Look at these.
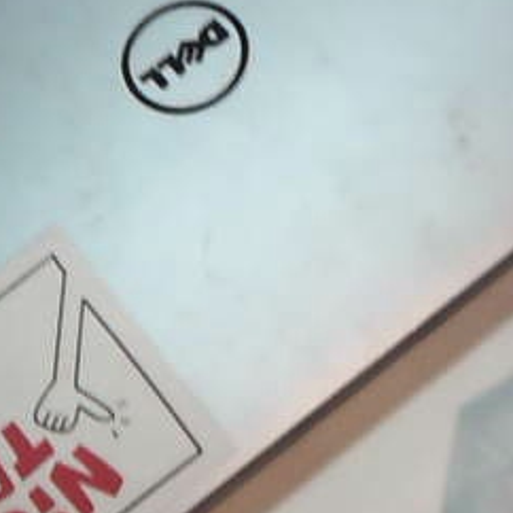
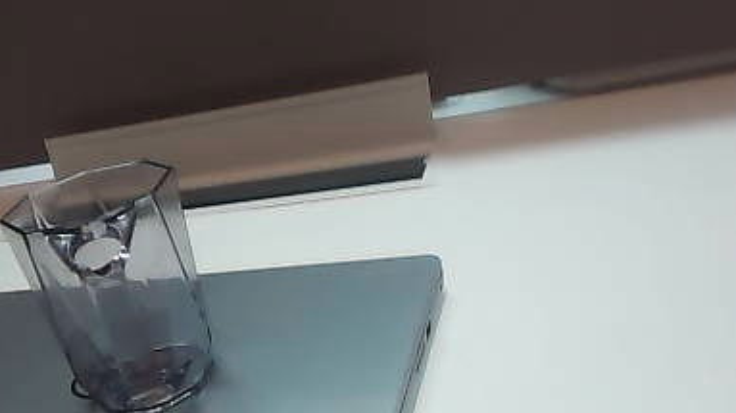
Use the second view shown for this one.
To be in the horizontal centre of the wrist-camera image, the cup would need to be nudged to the right.
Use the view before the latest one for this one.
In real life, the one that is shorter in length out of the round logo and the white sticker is the round logo.
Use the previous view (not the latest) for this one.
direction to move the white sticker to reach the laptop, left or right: right
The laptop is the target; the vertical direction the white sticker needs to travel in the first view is up.
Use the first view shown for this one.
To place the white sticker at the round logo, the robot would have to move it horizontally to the right in the image.
